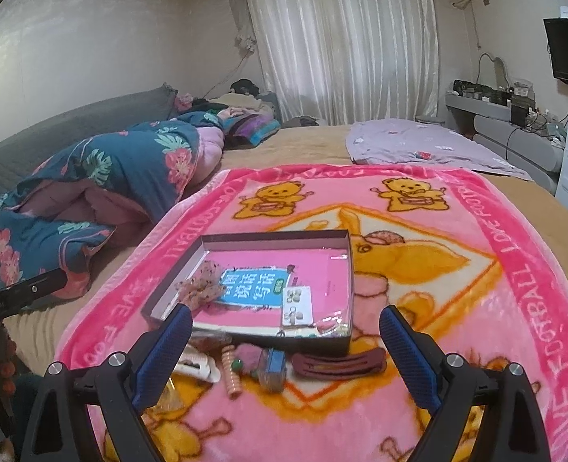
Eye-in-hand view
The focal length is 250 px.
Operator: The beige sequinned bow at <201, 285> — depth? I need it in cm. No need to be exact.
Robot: 38
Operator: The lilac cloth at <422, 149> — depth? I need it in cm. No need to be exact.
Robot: 88
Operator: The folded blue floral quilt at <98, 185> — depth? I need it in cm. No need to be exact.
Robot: 50
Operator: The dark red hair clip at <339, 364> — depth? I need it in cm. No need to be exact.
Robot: 25
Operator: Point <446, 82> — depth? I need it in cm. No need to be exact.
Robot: 204
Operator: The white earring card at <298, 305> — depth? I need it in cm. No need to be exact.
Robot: 33
